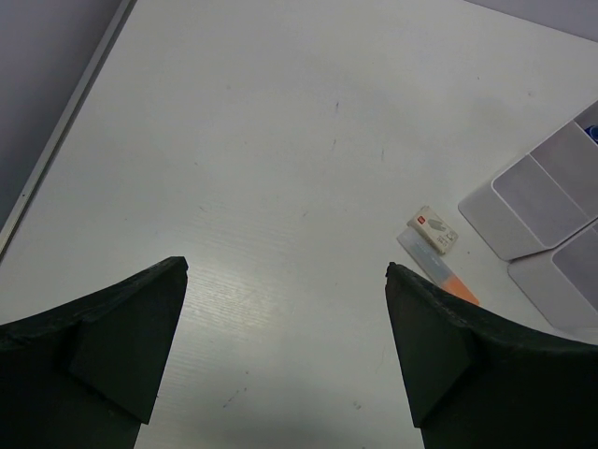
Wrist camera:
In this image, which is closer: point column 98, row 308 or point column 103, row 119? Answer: point column 98, row 308
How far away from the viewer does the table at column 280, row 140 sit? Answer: ~0.454 m
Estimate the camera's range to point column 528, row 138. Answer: ~0.508 m
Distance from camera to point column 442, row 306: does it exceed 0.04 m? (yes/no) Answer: yes
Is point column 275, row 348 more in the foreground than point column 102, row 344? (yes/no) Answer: no
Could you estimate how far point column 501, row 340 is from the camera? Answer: ~0.070 m
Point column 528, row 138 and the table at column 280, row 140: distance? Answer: ~0.348 m
